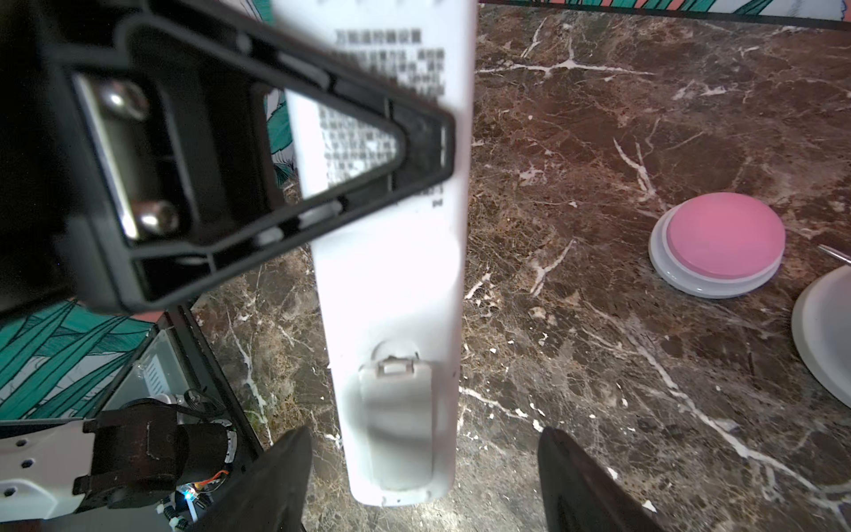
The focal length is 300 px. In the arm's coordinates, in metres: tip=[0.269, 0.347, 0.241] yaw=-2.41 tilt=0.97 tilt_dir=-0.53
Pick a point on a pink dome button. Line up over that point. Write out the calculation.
Pink dome button: pixel (725, 229)
Going straight down, the gripper lands at: (444, 442)
Error right in the picture ≈ 0.188 m
Error up in the picture ≈ 0.138 m
Picture right, in the arm's axes = (cos(yaw), sin(yaw)) = (cos(-2.41), sin(-2.41)) = (-0.744, -0.668)
Picture up, in the arm's axes = (-sin(yaw), cos(yaw)) = (0.668, -0.744)
Move = error right × picture right + error up × picture up = 0.188 × (-0.744, -0.668) + 0.138 × (0.668, -0.744) = (-0.048, -0.228) m
New position = tip + move = (0.269, 0.347) + (-0.048, -0.228) = (0.221, 0.119) m
Distance to move = √((-0.048)² + (-0.228)²) = 0.233 m
Lined up before moving (within 0.02 m)? 0.233 ≥ 0.02, so no
